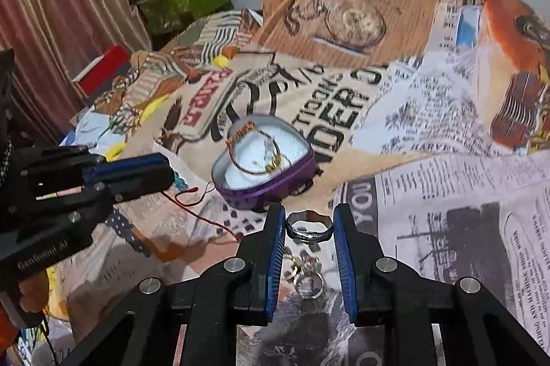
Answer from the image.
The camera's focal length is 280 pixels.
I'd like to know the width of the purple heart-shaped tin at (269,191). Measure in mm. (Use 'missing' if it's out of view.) About 100 mm.
